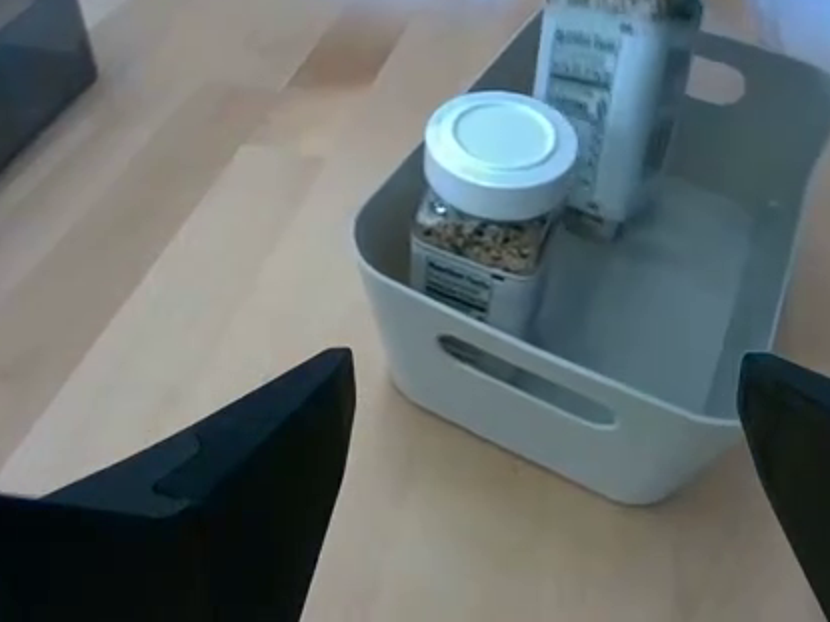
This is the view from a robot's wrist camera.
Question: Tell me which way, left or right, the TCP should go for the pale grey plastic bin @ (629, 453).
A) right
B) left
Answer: A

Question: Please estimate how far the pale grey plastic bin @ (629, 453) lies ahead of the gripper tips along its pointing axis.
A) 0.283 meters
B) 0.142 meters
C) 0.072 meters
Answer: C

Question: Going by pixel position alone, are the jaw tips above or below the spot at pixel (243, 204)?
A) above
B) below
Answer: B

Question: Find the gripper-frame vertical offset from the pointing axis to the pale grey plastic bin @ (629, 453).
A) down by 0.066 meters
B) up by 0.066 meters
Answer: A

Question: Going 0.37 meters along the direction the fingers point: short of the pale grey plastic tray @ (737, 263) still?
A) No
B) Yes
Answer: A

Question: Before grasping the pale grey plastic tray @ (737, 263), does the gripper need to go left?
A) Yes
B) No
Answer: B

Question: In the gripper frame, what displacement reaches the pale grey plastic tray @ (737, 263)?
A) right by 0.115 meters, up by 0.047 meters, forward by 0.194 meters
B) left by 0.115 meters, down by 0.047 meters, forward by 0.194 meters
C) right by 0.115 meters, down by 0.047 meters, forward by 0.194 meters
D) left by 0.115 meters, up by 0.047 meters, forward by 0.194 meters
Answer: C

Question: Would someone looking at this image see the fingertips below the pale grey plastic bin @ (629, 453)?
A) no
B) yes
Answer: A

